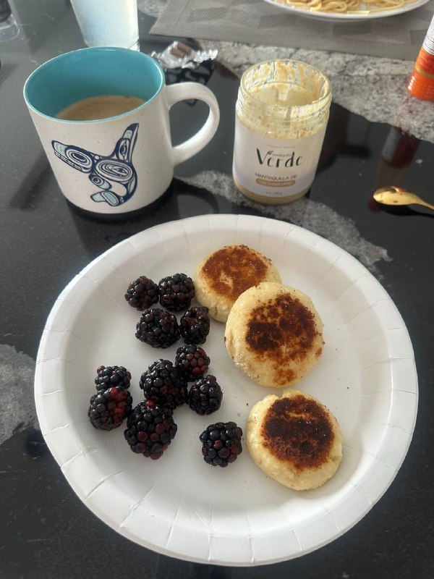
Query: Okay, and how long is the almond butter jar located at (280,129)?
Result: ~3.9in
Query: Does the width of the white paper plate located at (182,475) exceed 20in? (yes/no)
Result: no
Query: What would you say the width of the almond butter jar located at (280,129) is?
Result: ~2.4in
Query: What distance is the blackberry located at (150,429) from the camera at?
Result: ~11.5in
